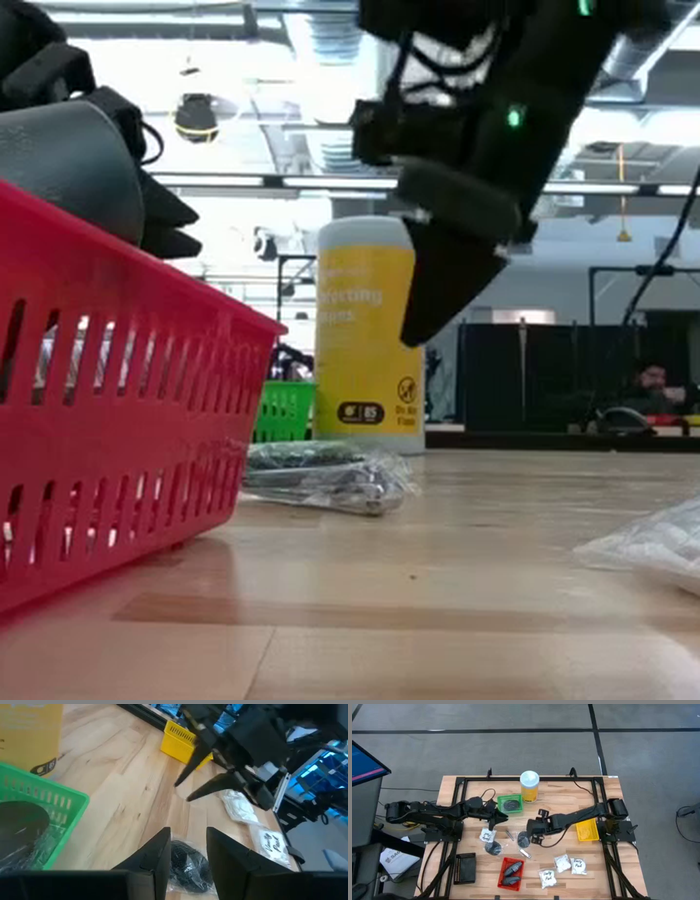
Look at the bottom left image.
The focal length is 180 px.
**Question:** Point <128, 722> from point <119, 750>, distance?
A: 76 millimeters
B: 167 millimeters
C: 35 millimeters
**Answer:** B: 167 millimeters

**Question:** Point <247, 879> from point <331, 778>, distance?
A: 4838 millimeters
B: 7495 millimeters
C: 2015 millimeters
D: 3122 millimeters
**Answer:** A: 4838 millimeters

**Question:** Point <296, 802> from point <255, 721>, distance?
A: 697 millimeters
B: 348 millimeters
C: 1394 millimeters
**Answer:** A: 697 millimeters

